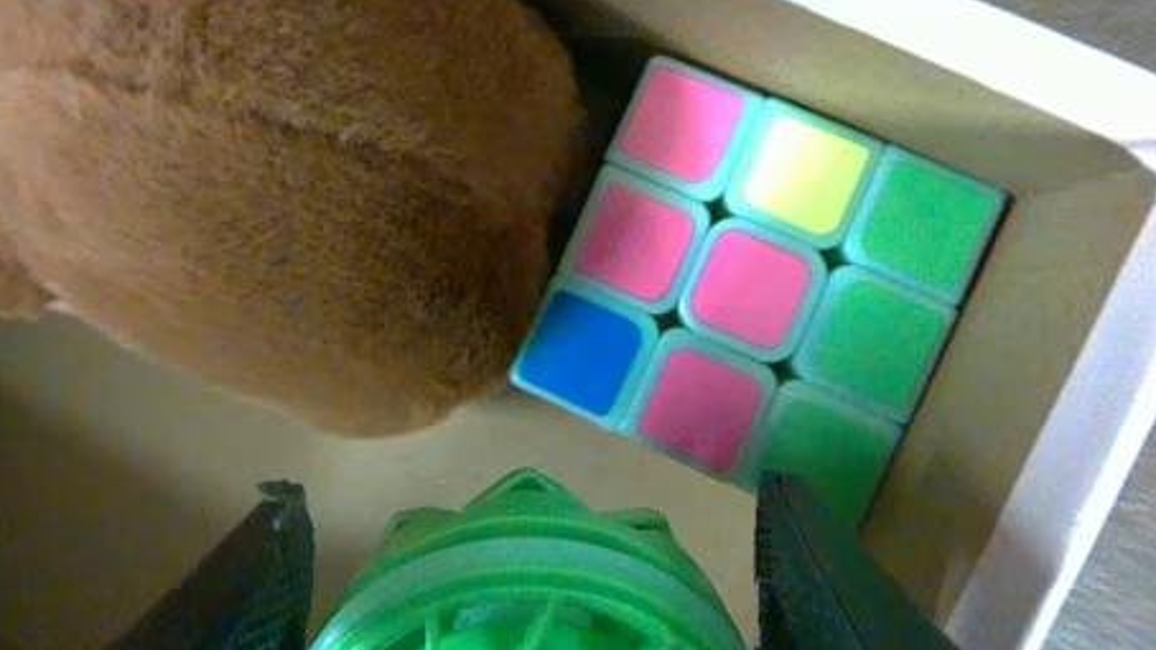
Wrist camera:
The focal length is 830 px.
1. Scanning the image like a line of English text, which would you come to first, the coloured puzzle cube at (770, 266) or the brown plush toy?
the brown plush toy
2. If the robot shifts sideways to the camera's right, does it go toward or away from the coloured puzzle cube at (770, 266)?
toward
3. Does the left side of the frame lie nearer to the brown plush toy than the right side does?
yes
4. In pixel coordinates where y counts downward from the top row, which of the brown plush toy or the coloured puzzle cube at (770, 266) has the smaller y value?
the brown plush toy
